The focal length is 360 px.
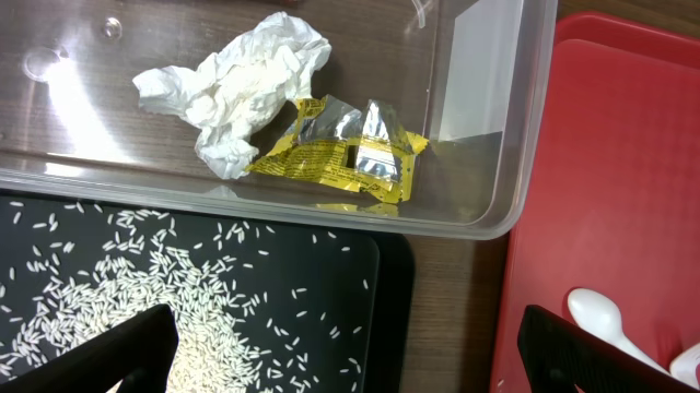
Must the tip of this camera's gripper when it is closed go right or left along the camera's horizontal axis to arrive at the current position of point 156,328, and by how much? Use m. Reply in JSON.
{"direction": "left", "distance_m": 0.046}

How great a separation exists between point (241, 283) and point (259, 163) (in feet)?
0.27

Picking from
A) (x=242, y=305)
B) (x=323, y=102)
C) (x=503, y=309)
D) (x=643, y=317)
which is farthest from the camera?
(x=643, y=317)

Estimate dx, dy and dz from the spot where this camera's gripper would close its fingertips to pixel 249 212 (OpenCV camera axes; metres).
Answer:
(-0.037, -0.028, 0.039)

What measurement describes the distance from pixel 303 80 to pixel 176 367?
0.19m

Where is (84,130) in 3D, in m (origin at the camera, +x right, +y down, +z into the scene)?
(-0.156, -0.039, 0.206)

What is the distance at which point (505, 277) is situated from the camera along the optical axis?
0.26 m

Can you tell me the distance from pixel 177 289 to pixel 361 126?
148mm

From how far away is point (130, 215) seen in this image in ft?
0.69

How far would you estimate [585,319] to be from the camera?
0.27m

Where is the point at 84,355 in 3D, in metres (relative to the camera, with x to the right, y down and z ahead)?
(-0.050, 0.030, 0.066)

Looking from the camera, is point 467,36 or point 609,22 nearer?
point 467,36

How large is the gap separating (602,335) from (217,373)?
284 millimetres

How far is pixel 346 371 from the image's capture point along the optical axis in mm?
237

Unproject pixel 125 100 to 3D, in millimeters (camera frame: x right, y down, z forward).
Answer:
(-134, -58, 210)

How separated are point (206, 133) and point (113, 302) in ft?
0.38

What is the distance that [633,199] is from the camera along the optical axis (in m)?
0.28

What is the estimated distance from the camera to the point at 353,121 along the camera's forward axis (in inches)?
7.30

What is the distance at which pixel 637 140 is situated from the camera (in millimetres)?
285

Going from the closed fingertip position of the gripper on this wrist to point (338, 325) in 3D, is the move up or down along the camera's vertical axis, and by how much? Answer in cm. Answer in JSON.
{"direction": "down", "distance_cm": 5.1}

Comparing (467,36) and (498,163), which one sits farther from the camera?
(467,36)

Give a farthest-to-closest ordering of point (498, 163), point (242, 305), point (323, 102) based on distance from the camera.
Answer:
point (242, 305)
point (323, 102)
point (498, 163)

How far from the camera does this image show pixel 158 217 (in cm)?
21.2

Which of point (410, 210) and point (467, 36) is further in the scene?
point (410, 210)

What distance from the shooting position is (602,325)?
27.1cm

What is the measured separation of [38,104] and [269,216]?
173 millimetres

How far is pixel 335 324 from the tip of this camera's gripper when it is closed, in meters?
0.15
